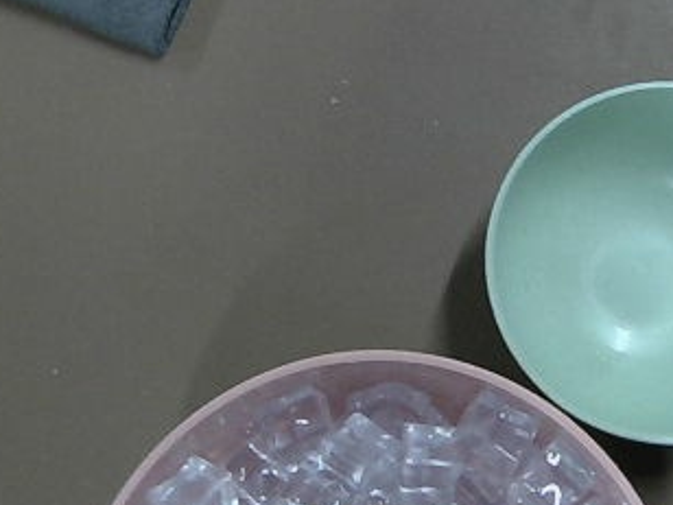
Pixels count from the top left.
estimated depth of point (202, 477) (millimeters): 361
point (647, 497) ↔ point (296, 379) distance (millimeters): 168
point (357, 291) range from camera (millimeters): 435
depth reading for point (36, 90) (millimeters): 465
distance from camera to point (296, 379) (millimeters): 343
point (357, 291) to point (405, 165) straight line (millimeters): 59
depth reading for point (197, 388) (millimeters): 441
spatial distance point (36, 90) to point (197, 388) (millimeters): 151
